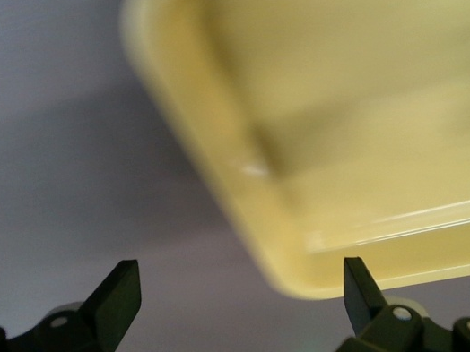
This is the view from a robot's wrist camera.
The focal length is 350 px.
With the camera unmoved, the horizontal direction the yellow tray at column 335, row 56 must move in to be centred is left.
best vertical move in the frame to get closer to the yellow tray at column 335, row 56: up
